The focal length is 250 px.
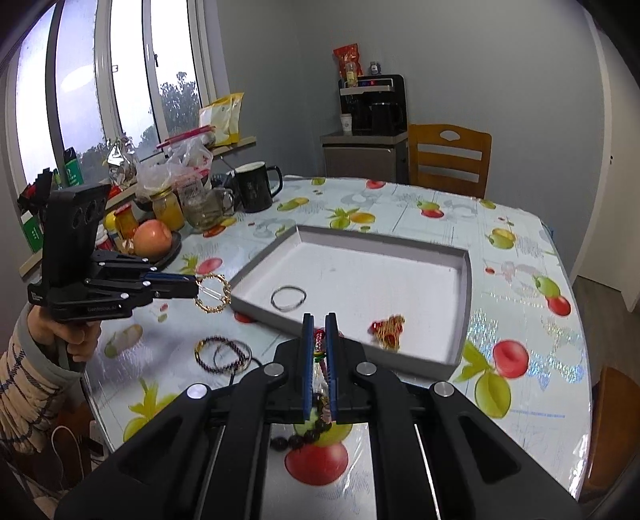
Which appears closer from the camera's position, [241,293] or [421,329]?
[421,329]

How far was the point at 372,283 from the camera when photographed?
13.14 inches

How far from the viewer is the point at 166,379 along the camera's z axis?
0.236 meters

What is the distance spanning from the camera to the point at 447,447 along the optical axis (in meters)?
0.044

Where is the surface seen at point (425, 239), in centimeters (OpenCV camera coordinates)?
(19.5, -4.2, 41.0)

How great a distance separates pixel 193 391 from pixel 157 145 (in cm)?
111.5

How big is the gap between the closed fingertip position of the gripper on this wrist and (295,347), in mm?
33

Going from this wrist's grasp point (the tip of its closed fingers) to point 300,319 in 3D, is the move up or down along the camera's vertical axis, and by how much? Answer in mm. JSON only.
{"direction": "down", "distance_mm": 33}

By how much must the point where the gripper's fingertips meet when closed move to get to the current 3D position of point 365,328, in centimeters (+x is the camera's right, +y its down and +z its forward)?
(5.4, 3.9, 14.4)

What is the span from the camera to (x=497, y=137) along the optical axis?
3.022ft

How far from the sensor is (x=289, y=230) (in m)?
0.423

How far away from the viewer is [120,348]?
0.276m

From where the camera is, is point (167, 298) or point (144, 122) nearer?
point (167, 298)

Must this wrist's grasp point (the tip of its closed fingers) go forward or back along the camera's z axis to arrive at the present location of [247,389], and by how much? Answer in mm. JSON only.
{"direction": "back", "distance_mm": 61}

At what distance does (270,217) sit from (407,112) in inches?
44.33

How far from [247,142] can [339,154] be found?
49.0 cm

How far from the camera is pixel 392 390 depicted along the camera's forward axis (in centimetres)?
6.8

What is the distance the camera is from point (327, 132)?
148.9cm

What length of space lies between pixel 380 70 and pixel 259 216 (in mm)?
1194

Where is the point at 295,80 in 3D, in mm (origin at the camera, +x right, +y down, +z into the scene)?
(-136, -1184, 1276)

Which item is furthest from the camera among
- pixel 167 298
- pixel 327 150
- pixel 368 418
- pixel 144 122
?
pixel 327 150

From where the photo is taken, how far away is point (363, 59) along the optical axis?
3.483 feet

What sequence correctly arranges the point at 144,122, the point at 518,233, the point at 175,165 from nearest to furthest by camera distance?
1. the point at 518,233
2. the point at 175,165
3. the point at 144,122

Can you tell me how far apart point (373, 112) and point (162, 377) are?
1.374 m

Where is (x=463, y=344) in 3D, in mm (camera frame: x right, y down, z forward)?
(136, 76, 190)

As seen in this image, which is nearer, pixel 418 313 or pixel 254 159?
pixel 418 313

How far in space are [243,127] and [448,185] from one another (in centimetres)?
107.8
